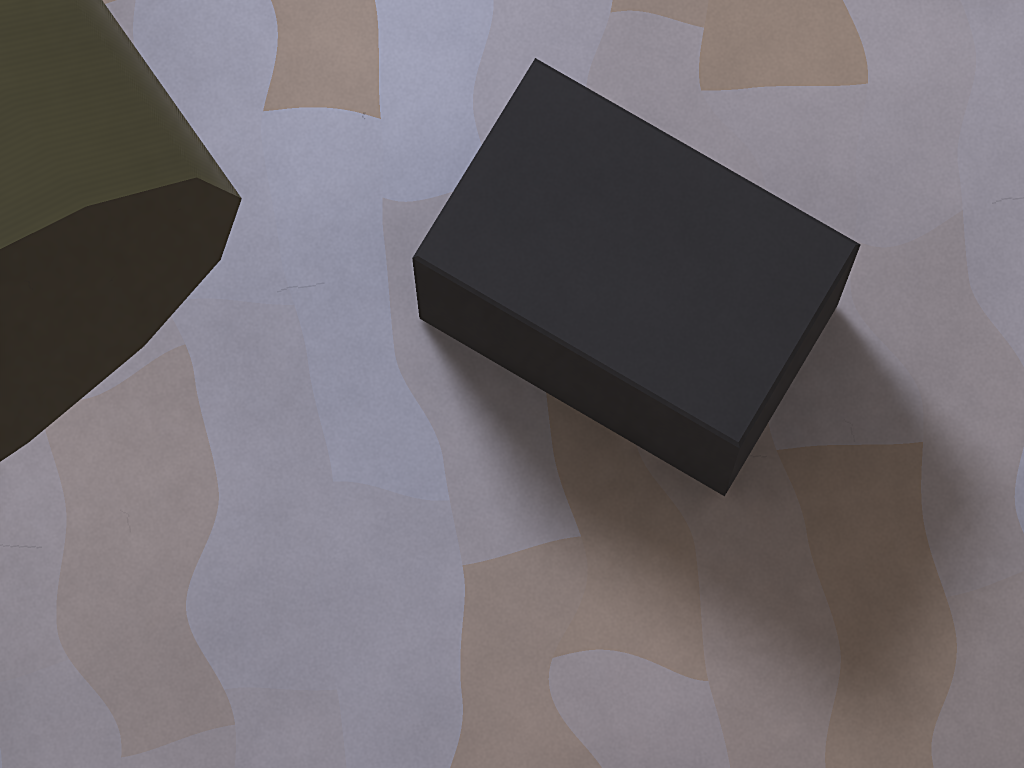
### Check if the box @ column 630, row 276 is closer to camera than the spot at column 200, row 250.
No.

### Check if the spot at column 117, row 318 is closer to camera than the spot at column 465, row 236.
Yes.

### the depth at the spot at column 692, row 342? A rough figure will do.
767mm.

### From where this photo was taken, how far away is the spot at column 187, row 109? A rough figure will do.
837mm.

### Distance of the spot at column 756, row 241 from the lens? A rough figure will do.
771mm.

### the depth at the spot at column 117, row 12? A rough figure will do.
841mm.

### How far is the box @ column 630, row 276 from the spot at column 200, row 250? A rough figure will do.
355mm.

